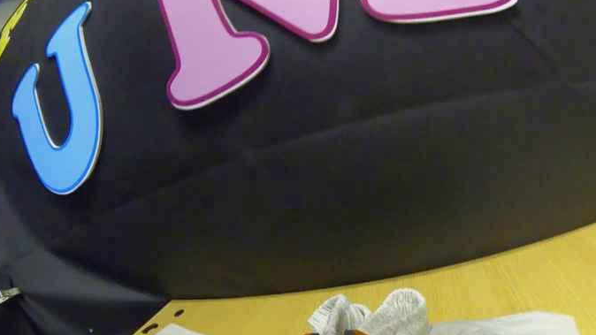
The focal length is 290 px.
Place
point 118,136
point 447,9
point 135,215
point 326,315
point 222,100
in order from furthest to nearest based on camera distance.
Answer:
point 135,215
point 118,136
point 222,100
point 447,9
point 326,315

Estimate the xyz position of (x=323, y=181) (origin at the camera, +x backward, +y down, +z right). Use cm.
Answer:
(-31.2, 1.8, 2.8)

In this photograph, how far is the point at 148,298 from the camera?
583mm

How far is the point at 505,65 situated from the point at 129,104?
0.447m

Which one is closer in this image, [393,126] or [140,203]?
[393,126]

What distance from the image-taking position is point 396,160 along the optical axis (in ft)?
0.915

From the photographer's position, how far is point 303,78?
26.4 centimetres

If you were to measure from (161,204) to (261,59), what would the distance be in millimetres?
287

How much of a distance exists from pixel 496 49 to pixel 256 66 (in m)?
0.235

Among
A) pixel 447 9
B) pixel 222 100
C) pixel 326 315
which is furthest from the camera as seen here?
pixel 222 100

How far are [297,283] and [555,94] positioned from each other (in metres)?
0.463

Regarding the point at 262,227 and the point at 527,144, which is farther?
the point at 262,227

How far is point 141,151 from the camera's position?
36.3 centimetres

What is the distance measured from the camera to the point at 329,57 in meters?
0.249

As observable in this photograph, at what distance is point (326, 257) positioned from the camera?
1.212 ft

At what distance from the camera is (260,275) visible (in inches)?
16.61

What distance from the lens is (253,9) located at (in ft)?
0.798

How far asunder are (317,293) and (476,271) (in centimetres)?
24.8

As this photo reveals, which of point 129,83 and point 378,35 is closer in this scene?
point 378,35

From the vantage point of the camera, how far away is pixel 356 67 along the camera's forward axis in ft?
0.812

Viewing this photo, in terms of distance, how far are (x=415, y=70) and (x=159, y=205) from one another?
1.311 ft

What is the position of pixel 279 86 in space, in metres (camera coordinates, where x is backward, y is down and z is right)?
(-0.273, -0.092, -0.019)

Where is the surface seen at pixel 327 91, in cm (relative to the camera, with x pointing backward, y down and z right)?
(-26.4, -8.4, 2.7)
